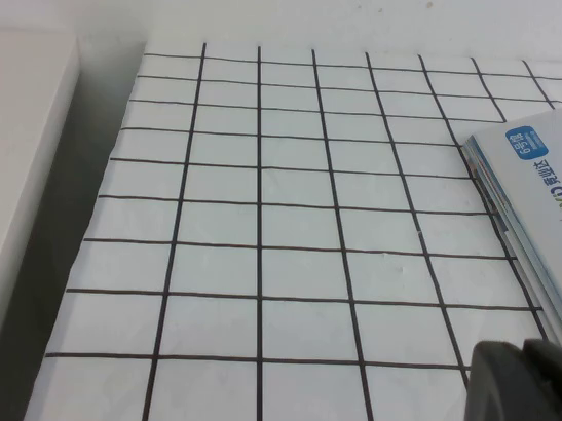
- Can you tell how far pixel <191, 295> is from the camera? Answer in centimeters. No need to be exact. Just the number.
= 36
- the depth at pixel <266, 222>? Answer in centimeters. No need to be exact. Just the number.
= 42
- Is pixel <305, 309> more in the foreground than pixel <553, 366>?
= No
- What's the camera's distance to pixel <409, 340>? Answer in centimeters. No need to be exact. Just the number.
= 35
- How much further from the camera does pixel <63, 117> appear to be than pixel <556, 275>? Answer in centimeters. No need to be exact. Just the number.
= 14
